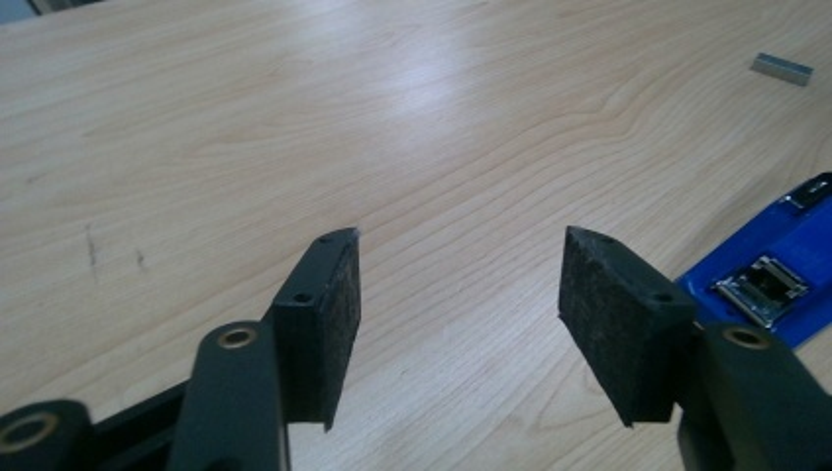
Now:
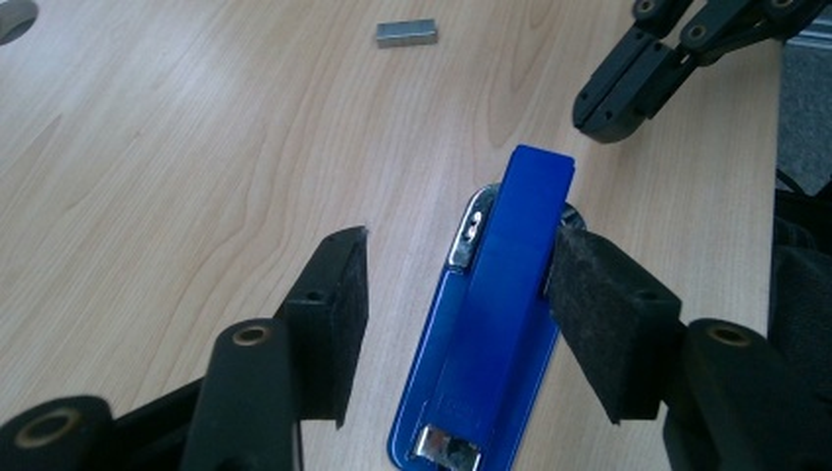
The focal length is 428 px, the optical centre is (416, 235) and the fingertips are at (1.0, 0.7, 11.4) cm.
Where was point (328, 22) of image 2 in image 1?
[711, 38]
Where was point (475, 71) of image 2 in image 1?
out of view
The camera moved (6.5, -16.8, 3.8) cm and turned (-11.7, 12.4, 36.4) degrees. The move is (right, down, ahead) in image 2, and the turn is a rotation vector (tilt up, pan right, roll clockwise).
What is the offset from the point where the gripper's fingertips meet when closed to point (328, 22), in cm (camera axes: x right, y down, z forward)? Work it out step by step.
In image 1: (711, 38)
Lens distortion: small
Without the rotation = (711, 38) rotated by (11.7, -12.4, -36.4) degrees = (425, -178)
Disparity in y = -178 - 22 = -200 px
Pixels from centre = -178 - 235 = -413 px
Depth = (focal length × move down - pixels from centre × move ahead) / disparity = (428 × (-16.8) - (-413) × 3.8) / (-200) = (-7190.4 - (-1569.4)) / (-200) = -5621 / (-200) = 28.1 cm
Right of the camera = (x - centre x) × depth / focal length = (328 - 416) × 28.1 / 428 = -5.8 cm
Down from the camera = (y - centre y) × depth / focal length = (22 - 235) × 28.1 / 428 = -14.0 cm
From the fingertips = (right, down, depth) - fingertips = (-5.8, -14.0, 28.1) - (1.0, 0.7, 11.4) = (-6.8, -14.7, 16.7) cm
Is that point where the fingertips would close? no
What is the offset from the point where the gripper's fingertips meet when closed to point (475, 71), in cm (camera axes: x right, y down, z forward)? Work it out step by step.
In image 1: out of view, so can't triangulate
Depth by eye ≈ 24.8 cm
Right of the camera = (x - centre x) × depth / focal length = (475 - 416) × 24.8 / 428 = 3.4 cm
Down from the camera = (y - centre y) × depth / focal length = (71 - 235) × 24.8 / 428 = -9.5 cm
From the fingertips = (right, down, depth) - fingertips = (3.4, -9.5, 24.8) - (1.0, 0.7, 11.4) = (2.4, -10.2, 13.4) cm
Is that point where the fingertips would close? no
